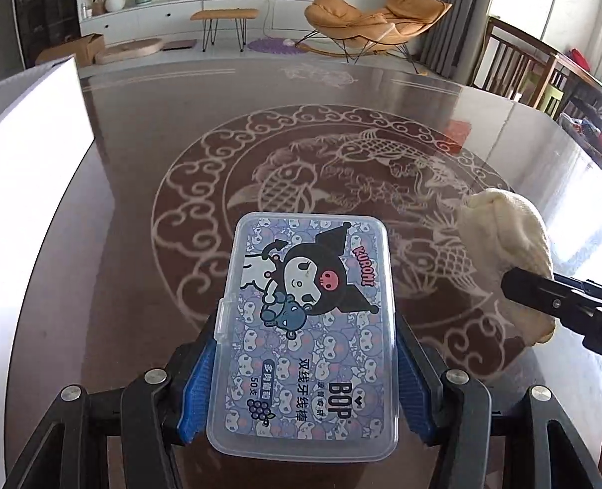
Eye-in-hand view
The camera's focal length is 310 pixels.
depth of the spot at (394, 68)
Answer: ~198.8cm
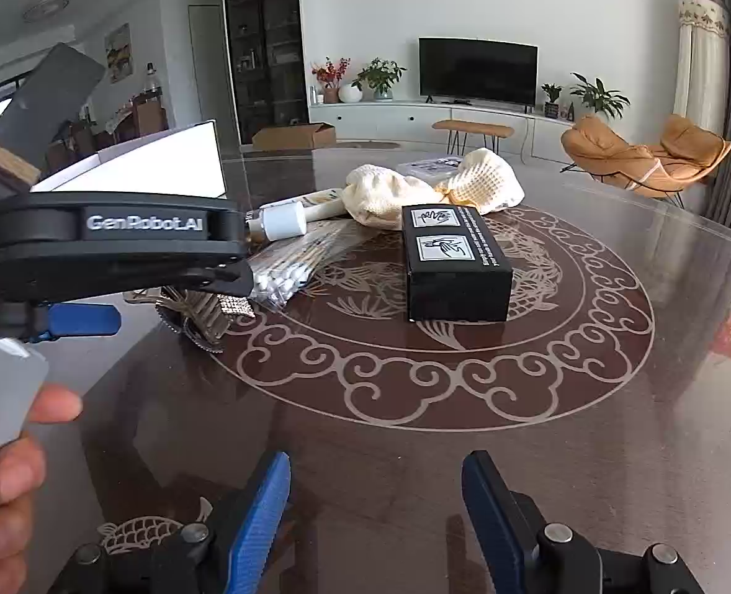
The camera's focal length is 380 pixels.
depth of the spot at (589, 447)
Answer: ~13.9cm
